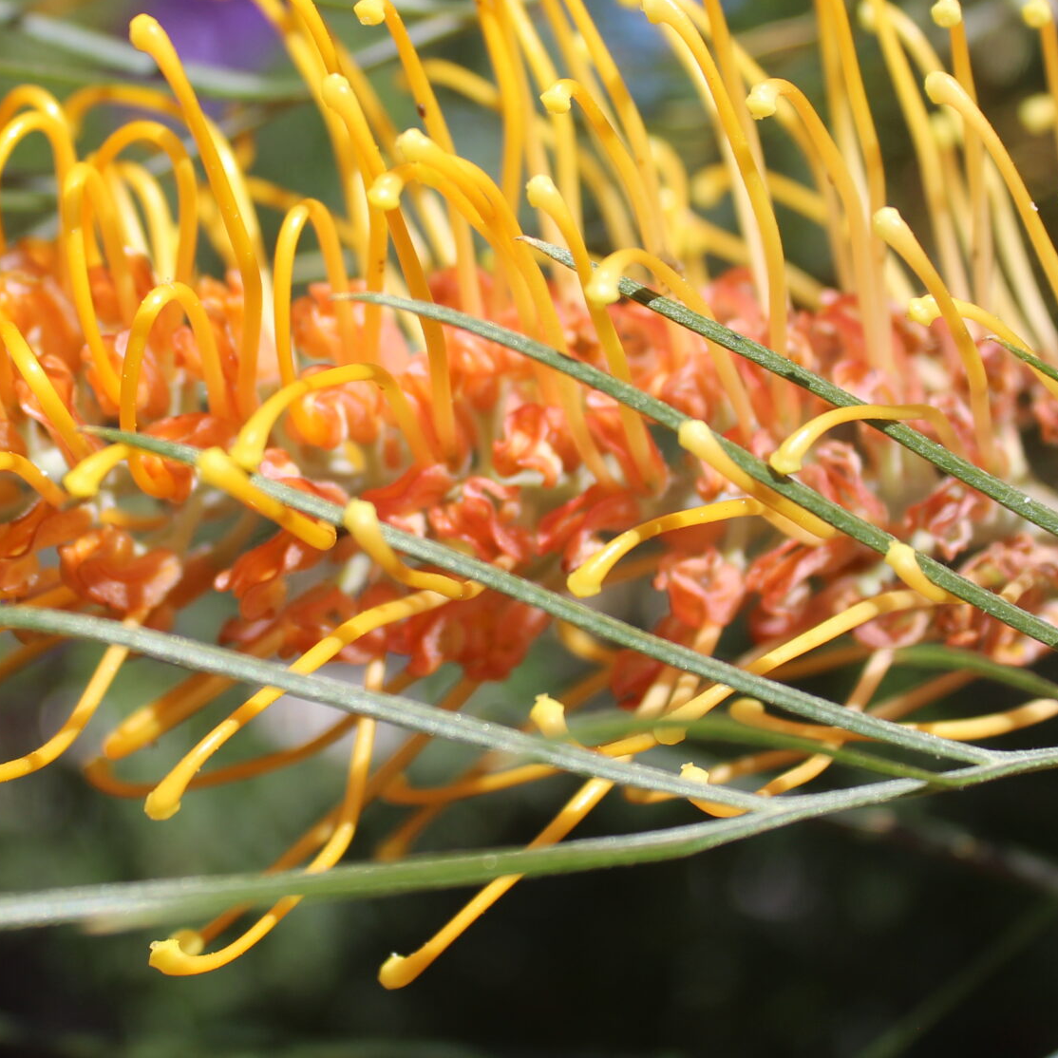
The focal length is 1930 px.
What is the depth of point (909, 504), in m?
0.152
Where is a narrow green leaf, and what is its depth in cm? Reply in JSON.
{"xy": [232, 891], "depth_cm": 10.7}
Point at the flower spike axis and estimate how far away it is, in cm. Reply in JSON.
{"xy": [322, 395], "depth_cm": 14.5}
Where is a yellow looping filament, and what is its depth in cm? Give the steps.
Pixel: (273, 693)
Endpoints: (147, 801), (439, 592)
Apparent size = √((439 − 147)² + (801 − 592)²) = 359 px
True size ≈ 2.4 cm
Distance from the camera = focal length × true size ÷ apparent size = 1930 × 2.4 ÷ 359 = 12.9 cm
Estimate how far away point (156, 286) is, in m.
0.144
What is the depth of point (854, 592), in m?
0.144
